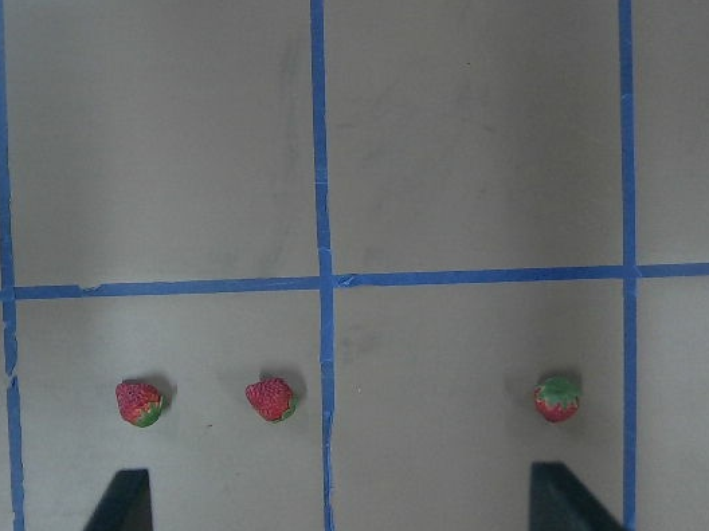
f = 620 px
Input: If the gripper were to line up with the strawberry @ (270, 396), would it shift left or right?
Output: left
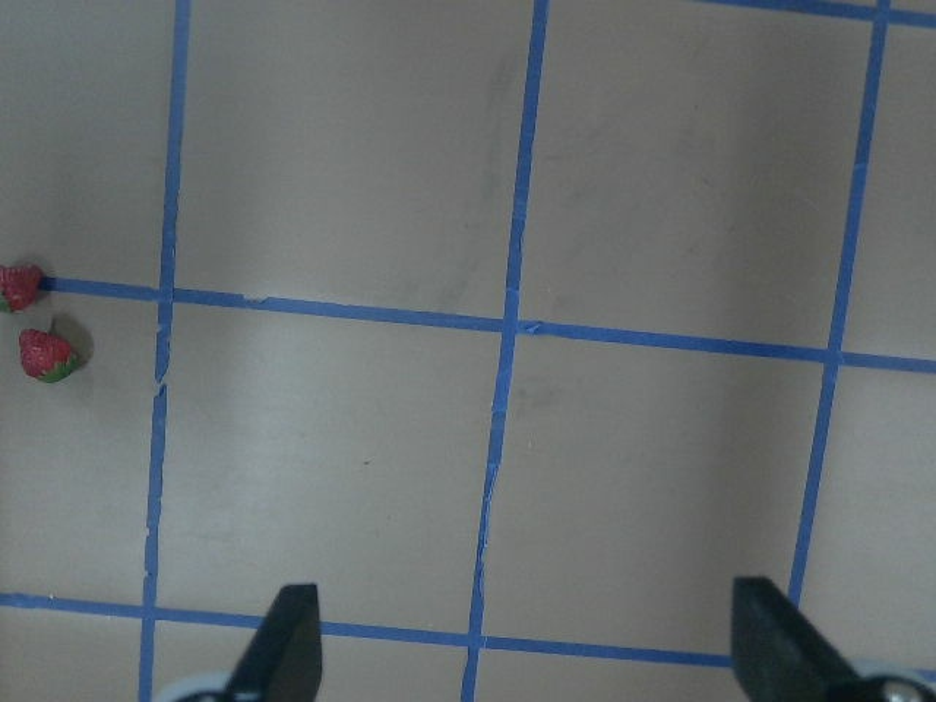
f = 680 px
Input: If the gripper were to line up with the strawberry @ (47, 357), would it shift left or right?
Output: left
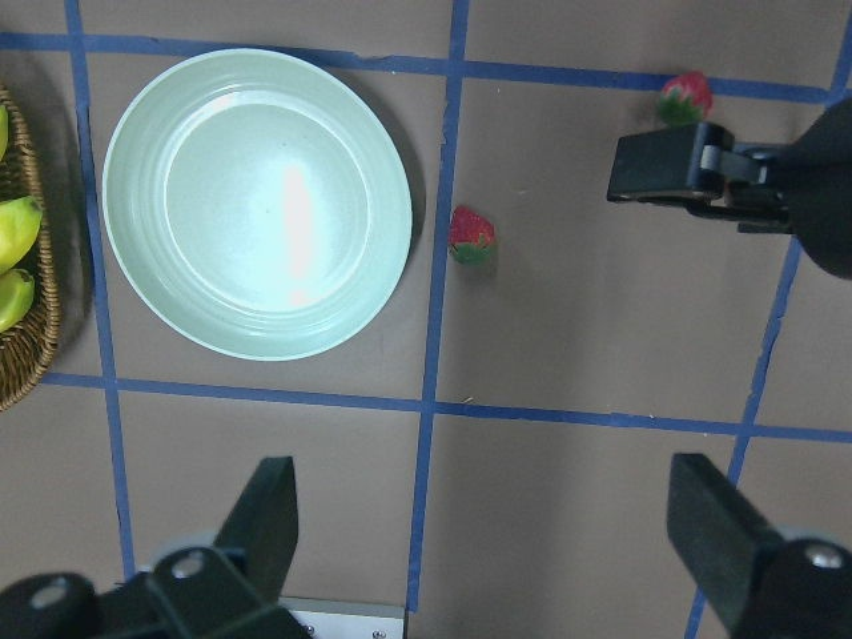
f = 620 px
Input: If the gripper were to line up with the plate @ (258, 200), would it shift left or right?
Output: left
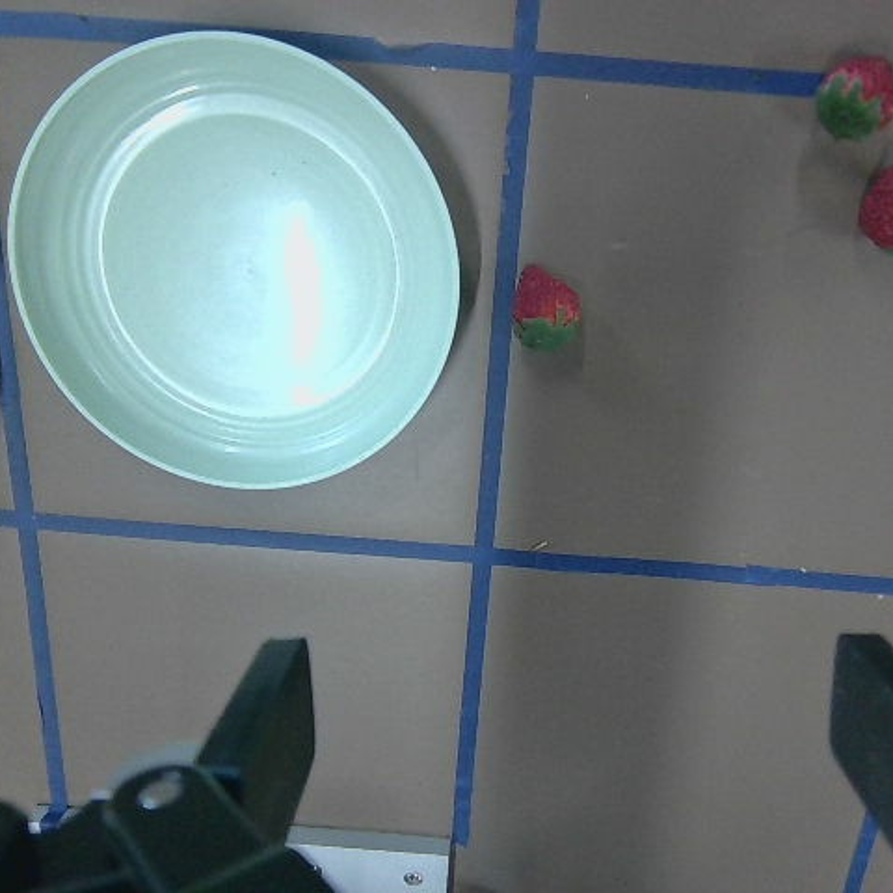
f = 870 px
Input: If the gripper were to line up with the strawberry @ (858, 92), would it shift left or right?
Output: right
